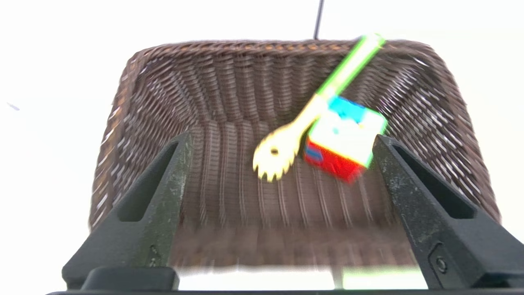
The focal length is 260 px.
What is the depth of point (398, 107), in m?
0.28
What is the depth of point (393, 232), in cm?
25.3
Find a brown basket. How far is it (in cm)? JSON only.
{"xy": [221, 90], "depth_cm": 29.1}
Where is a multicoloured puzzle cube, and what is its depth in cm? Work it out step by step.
Position in the image: (344, 130)
Endpoints: (328, 171), (358, 104)
Span in the image = √((358 - 328)² + (171 - 104)²) = 73 px
Actual span ≈ 7.4 cm
Depth = focal length · actual span / span in the image = 260 · 7.4 / 73 = 26.4 cm
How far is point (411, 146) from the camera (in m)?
0.26
